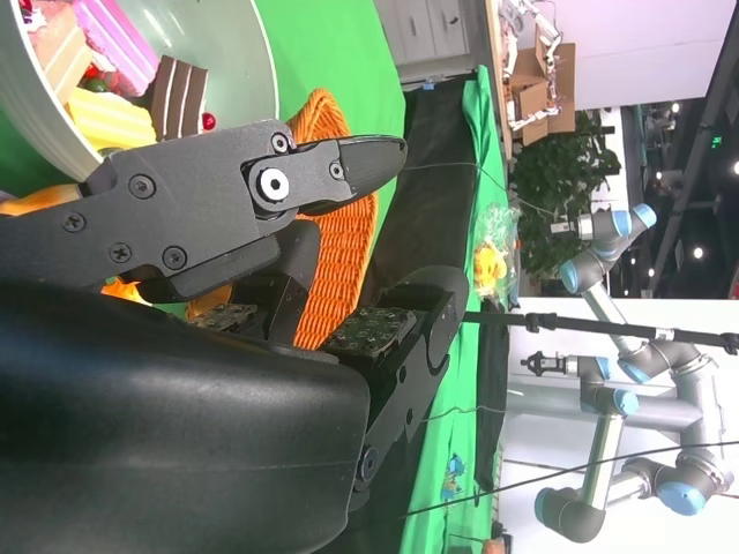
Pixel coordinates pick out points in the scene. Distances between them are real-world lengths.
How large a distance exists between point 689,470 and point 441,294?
1.72 metres

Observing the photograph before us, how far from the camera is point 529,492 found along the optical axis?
5.790 ft

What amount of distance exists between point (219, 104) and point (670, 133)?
5806mm

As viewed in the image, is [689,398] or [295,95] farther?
[689,398]

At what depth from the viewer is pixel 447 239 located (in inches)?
43.32

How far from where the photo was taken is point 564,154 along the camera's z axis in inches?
163.65

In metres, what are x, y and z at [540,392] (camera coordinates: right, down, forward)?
(0.618, 0.437, 1.669)

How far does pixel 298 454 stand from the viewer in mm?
70

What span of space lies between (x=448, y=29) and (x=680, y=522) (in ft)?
7.17

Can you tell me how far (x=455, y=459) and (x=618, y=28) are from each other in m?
2.19

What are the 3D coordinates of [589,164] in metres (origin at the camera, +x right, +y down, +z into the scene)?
(1.993, -1.037, 4.152)

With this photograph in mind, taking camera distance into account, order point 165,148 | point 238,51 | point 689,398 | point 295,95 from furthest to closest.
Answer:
point 689,398, point 295,95, point 238,51, point 165,148

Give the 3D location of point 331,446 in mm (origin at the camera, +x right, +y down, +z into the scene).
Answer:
(-7, 29, 76)

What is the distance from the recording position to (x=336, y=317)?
19.81 inches

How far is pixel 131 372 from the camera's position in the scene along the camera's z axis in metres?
0.05

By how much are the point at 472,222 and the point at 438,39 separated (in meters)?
1.38

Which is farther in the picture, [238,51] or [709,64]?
[709,64]

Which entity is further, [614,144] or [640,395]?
[614,144]

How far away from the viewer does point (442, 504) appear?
0.84 m

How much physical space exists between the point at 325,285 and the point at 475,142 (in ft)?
2.75

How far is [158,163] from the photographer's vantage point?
7.4cm

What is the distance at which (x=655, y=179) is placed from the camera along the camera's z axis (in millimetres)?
4957

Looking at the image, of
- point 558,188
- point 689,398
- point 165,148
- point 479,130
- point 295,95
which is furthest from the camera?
point 558,188
